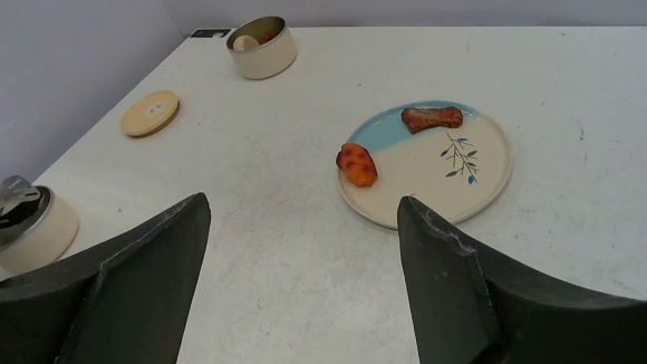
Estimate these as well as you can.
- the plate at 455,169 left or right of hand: Right.
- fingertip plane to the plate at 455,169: 9.0 inches.
